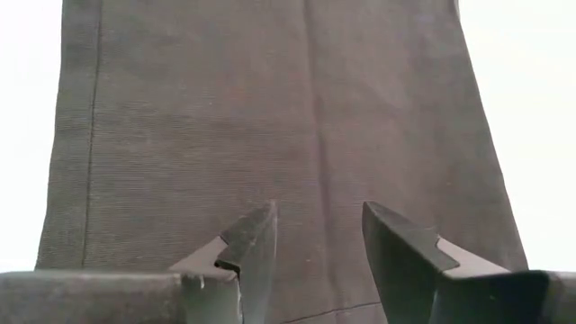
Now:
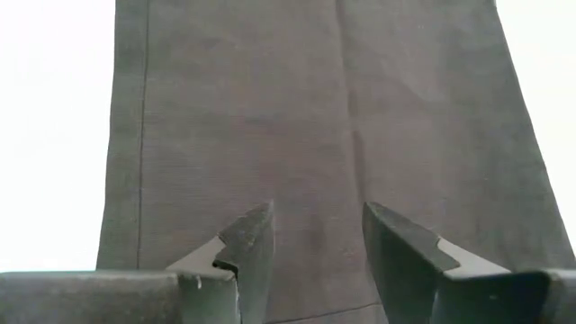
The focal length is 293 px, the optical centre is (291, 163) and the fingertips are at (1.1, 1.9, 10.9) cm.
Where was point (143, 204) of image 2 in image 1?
[91, 209]
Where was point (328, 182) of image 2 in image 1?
[291, 186]
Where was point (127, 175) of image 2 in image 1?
[73, 178]
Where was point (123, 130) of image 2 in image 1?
[70, 131]
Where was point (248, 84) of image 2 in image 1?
[210, 85]
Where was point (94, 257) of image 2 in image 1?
[32, 266]
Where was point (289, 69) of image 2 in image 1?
[253, 71]
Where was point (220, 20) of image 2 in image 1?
[180, 19]
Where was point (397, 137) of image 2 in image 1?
[362, 142]
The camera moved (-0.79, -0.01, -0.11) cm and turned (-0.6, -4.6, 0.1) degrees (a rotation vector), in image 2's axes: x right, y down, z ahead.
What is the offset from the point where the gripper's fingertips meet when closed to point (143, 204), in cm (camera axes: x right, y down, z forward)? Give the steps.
In image 1: (91, 209)
Lens distortion: small
Corrected for the turn = (91, 209) rotated by (0.6, 4.6, -0.1) degrees = (124, 204)
Parallax in x = 124 - 143 = -19 px
Pixels from centre = 124 - 291 = -167 px
Depth = (focal length * move right - pixels from centre * move ahead) / parallax = (293 * (-0.79) - (-167) * (-0.11)) / (-19) = (-231.47 - 18.37) / (-19) = -249.84 / (-19) = 13.1 cm
Right of the camera = (x - centre x) * depth / focal length = (143 - 291) * 13.1 / 293 = -6.6 cm
Down from the camera = (y - centre y) * depth / focal length = (204 - 163) * 13.1 / 293 = 1.8 cm
Offset = (right, down, depth) - fingertips = (-6.6, 1.8, 13.1) - (1.1, 1.9, 10.9) = (-7.7, -0.1, 2.2) cm
Between the fingers? no
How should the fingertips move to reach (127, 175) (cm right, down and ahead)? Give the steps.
In image 1: (73, 178)
Lens distortion: small, but the shift is too small to rely on once the turn is undone
Estimated depth: about 12.6 cm
Right of the camera = (x - centre x) * depth / focal length = (127 - 291) * 12.6 / 293 = -7.1 cm
Down from the camera = (y - centre y) * depth / focal length = (175 - 163) * 12.6 / 293 = 0.5 cm
Offset = (right, down, depth) - fingertips = (-7.1, 0.5, 12.6) - (1.1, 1.9, 10.9) = (-8.2, -1.4, 1.7) cm
Between the fingers? no
